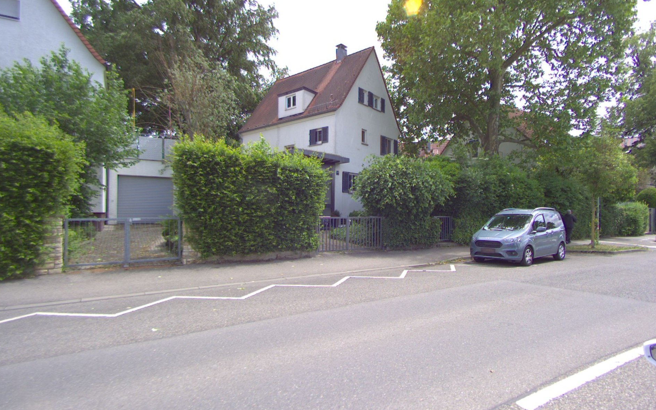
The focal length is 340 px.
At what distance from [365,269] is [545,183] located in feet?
46.5

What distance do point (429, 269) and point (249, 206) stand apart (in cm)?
526

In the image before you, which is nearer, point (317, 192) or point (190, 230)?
point (190, 230)

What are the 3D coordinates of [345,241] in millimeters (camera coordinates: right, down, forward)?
(600, 1195, 11634)

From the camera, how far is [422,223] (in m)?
13.3

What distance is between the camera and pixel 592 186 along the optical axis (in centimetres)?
1532

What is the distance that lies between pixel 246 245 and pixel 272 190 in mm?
1665

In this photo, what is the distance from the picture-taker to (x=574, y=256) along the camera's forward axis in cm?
1177

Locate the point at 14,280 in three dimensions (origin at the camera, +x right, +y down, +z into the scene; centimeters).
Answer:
(-639, 148, 695)

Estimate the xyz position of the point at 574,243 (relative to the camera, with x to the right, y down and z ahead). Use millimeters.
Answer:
(11573, 1726, 15883)

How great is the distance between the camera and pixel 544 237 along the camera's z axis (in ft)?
35.8

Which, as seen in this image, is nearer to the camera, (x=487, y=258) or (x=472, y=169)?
(x=487, y=258)

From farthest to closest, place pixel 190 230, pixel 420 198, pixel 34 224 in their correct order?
pixel 420 198 > pixel 190 230 > pixel 34 224

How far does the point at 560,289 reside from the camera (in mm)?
6614

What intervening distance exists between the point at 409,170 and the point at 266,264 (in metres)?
6.22

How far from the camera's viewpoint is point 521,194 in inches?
649

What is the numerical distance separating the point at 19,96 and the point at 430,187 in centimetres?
1320

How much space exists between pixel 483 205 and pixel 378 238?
596cm

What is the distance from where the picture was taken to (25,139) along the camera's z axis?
7000 mm

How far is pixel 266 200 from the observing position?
388 inches

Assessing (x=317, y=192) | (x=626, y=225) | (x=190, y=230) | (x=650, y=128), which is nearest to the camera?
(x=190, y=230)

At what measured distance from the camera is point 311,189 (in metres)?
10.6

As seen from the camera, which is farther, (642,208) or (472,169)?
(642,208)
